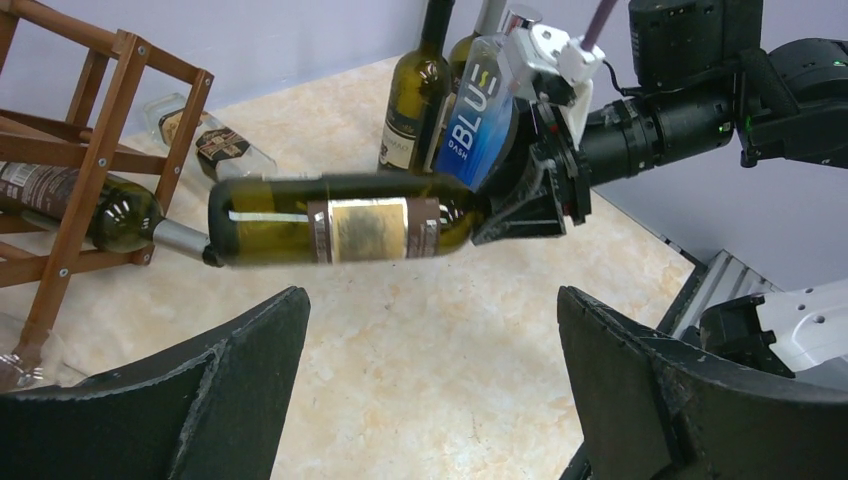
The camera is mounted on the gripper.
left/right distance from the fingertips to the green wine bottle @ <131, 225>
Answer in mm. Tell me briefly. Around 293 millimeters left.
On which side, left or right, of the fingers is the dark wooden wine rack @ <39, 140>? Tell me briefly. I'm going with left.
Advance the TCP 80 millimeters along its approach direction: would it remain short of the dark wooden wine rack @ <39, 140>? yes
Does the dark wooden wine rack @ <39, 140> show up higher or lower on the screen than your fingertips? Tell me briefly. The dark wooden wine rack @ <39, 140> is higher in the picture.
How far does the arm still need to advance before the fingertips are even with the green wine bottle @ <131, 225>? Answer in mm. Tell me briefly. Around 199 millimeters forward.
